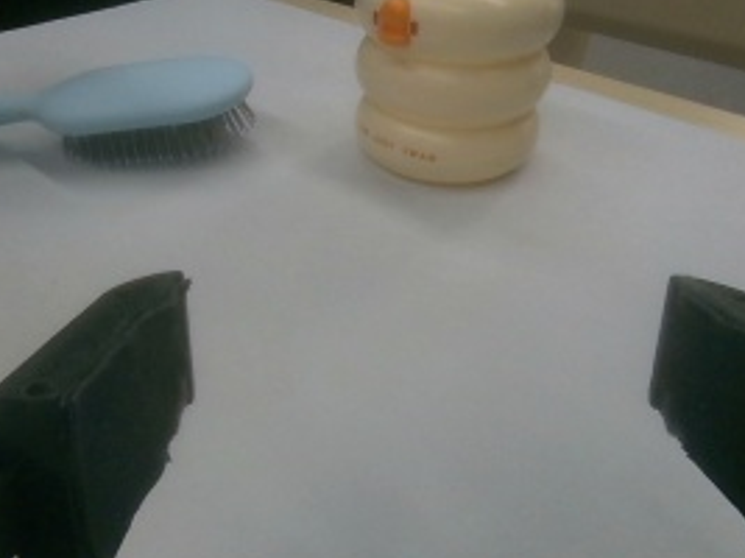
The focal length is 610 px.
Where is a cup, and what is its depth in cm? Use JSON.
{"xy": [461, 9], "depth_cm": 26.7}
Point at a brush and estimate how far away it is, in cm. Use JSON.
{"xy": [157, 112], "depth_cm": 32.3}
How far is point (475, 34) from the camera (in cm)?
27.3
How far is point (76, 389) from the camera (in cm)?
6.5
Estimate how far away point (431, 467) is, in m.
0.191
